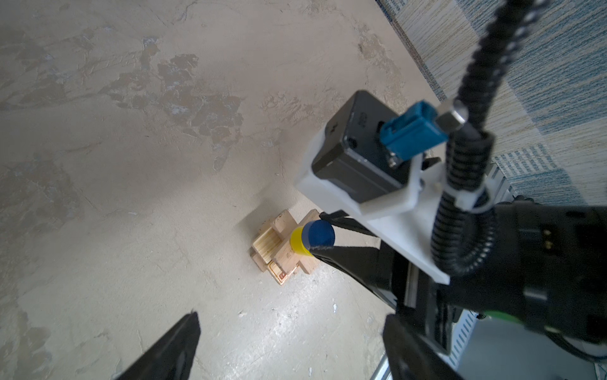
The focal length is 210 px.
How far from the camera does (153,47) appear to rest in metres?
0.303

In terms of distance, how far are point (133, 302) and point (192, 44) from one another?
1.098 ft

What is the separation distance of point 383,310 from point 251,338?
0.217 meters

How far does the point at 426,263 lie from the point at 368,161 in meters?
0.061

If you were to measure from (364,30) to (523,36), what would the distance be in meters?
0.527

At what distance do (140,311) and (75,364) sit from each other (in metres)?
0.064

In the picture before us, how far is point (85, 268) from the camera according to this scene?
8.97 inches

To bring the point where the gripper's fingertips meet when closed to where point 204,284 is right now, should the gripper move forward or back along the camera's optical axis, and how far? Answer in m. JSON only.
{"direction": "forward", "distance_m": 0.170}

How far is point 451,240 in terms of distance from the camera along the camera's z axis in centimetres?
8.9

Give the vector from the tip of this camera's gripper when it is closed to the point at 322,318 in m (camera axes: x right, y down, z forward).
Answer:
(0.046, 0.132, 0.215)

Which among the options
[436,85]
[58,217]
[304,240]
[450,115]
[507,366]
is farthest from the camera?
[436,85]

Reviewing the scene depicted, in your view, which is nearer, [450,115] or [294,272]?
[450,115]

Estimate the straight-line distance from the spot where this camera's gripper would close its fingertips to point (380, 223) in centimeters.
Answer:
5.4

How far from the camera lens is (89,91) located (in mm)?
263

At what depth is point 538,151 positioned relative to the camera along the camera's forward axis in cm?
48.5

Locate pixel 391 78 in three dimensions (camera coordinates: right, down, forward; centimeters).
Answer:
(22.8, -22.1, 48.1)

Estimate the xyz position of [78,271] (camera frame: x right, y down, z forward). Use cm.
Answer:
(-22.5, 8.8, 22.5)

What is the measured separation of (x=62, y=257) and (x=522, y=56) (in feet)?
2.631

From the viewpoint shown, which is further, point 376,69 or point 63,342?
point 376,69

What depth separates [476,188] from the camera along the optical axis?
0.074 meters

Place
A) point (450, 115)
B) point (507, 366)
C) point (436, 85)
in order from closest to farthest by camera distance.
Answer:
point (450, 115)
point (507, 366)
point (436, 85)

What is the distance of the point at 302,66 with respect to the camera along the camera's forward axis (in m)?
0.393

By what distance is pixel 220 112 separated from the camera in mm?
319

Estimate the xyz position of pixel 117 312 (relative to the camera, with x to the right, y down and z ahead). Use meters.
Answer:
(-0.187, 0.131, 0.230)

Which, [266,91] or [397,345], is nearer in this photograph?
[397,345]

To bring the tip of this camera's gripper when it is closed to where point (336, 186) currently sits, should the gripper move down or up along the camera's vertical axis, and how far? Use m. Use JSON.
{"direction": "up", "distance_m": 0.049}

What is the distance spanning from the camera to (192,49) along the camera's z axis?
323mm
